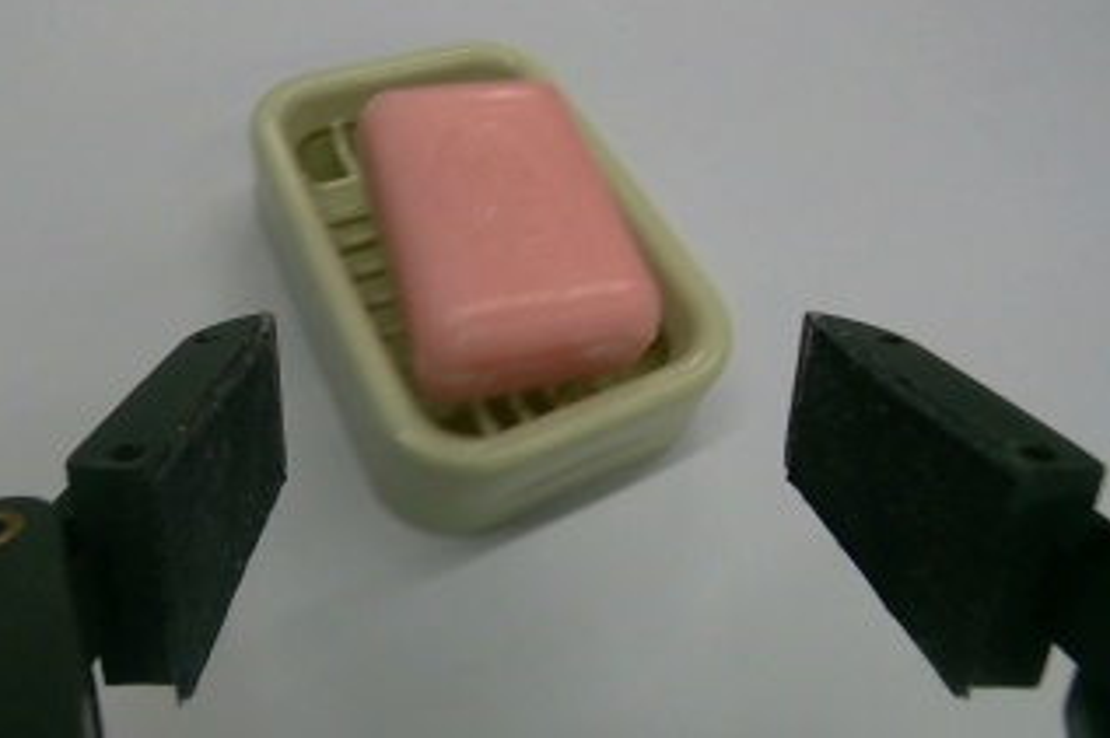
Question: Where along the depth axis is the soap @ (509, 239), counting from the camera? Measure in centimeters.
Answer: approx. 16cm

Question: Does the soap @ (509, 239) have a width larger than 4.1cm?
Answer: yep

